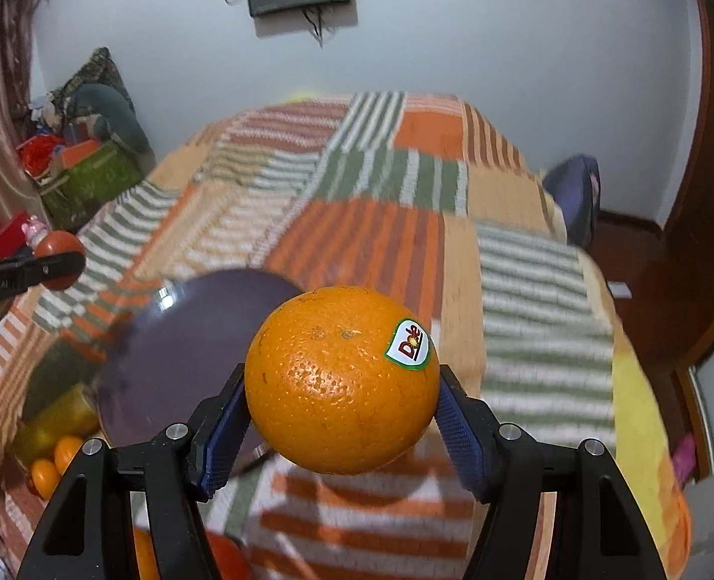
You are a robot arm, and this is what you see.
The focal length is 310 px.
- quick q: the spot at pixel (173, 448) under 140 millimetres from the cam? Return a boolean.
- true
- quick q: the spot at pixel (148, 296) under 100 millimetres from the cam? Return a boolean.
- false
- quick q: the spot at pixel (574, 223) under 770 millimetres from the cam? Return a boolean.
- false
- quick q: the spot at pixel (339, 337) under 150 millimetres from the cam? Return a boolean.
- true
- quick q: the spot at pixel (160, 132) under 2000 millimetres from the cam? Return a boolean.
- true
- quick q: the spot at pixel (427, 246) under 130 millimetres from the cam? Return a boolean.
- false
